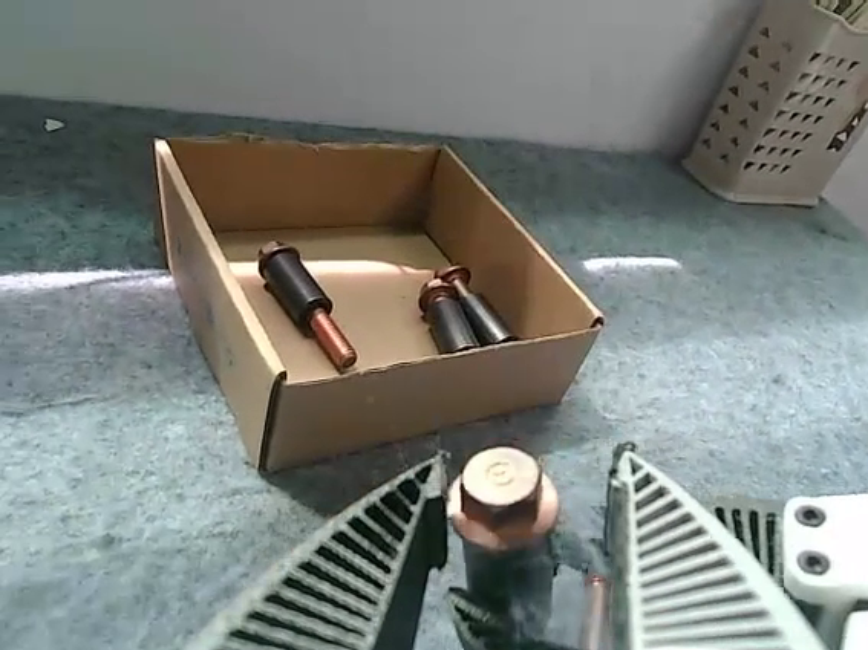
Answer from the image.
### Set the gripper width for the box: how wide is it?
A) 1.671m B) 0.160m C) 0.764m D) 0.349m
B)

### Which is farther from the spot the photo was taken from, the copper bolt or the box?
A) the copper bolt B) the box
B)

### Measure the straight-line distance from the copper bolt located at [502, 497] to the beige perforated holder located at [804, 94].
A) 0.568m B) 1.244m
A)

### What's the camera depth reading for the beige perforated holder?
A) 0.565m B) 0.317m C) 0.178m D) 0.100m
A)

